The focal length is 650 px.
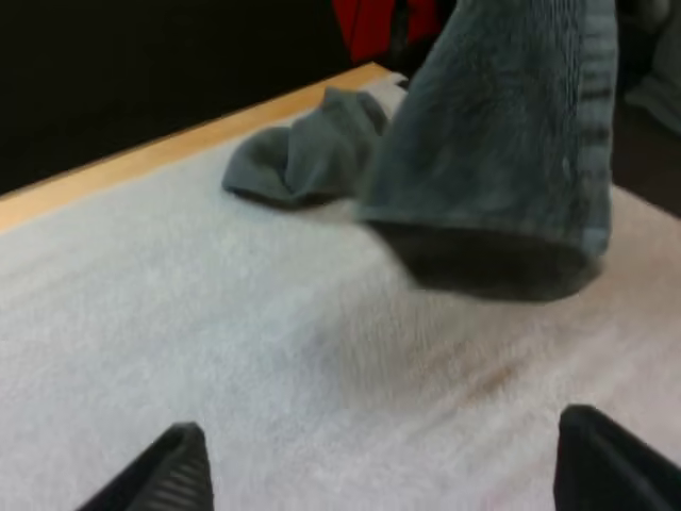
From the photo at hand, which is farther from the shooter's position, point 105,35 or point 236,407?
point 105,35

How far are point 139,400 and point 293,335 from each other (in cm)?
12.9

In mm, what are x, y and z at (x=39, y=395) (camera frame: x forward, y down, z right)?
(490, 96, -235)

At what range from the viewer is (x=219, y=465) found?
1.480 feet

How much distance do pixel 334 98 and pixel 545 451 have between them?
45.0 cm

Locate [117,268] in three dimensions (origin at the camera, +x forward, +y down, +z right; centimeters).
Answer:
(59.2, 0.2, -21.5)

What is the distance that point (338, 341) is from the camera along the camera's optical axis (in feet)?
1.77

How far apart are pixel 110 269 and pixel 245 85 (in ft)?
2.15

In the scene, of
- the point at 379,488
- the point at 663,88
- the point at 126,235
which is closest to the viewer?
the point at 379,488

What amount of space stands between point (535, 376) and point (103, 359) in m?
0.34

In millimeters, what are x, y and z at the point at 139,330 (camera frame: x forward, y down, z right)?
(540, 53, -177)

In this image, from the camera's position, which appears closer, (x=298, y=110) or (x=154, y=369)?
(x=154, y=369)

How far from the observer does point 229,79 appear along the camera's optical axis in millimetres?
1134

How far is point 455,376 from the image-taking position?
515 mm

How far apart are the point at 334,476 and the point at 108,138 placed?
78.8cm

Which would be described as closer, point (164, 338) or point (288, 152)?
point (164, 338)

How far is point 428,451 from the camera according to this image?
465 mm

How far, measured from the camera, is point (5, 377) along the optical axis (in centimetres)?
50.0

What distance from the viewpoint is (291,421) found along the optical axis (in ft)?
1.57

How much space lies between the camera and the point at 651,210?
0.69 metres

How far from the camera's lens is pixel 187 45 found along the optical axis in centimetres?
105.8

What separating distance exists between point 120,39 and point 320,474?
79.9 centimetres

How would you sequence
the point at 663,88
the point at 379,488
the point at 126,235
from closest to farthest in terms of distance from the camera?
the point at 379,488, the point at 126,235, the point at 663,88
